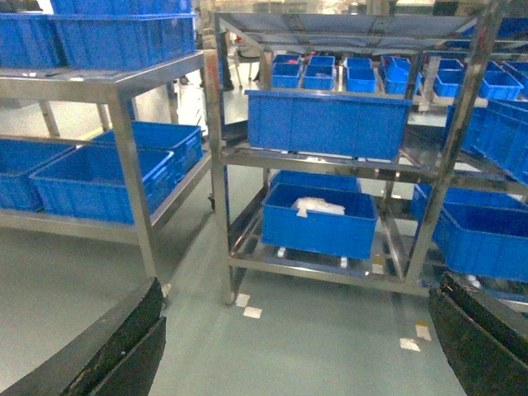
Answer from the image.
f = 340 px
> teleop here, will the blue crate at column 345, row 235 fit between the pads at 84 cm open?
yes
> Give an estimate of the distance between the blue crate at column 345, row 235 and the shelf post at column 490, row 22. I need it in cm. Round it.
73 cm
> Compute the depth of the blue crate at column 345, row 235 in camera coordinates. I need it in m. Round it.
1.21 m
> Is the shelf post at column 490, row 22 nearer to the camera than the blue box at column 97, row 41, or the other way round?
the shelf post
